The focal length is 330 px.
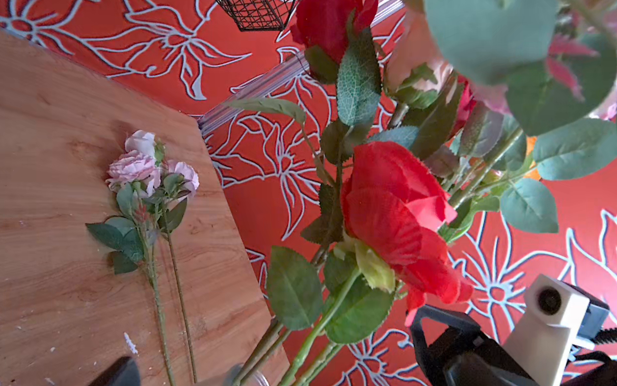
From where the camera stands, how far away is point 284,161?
2.758 feet

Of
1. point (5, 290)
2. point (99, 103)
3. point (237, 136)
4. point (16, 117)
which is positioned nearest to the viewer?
point (5, 290)

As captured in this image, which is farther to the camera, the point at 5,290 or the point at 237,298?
the point at 237,298

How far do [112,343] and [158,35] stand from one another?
47.1cm

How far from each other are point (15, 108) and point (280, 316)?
0.419 meters

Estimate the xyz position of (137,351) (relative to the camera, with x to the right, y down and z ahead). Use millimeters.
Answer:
(-209, 181, 399)

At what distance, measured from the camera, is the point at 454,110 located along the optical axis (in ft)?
0.675

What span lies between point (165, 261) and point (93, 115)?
0.798ft

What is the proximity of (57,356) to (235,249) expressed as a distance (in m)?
0.424

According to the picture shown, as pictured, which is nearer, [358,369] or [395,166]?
[395,166]

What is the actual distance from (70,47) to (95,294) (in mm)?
381

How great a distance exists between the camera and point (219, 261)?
654mm

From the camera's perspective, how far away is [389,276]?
17.5cm

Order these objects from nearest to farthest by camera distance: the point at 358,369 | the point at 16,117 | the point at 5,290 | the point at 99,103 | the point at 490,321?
1. the point at 5,290
2. the point at 16,117
3. the point at 99,103
4. the point at 490,321
5. the point at 358,369

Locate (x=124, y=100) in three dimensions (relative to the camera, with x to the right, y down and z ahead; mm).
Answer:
(-339, -159, 589)

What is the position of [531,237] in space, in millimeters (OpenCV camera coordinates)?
(446, 84, 685)

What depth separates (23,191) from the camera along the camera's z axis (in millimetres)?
352

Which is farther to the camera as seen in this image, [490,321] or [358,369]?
[358,369]

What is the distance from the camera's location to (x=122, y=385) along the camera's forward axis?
85mm

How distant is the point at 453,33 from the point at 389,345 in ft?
2.528

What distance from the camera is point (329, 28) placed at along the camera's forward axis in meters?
0.202

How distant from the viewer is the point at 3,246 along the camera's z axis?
0.311 m

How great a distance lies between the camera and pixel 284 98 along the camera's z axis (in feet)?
2.786
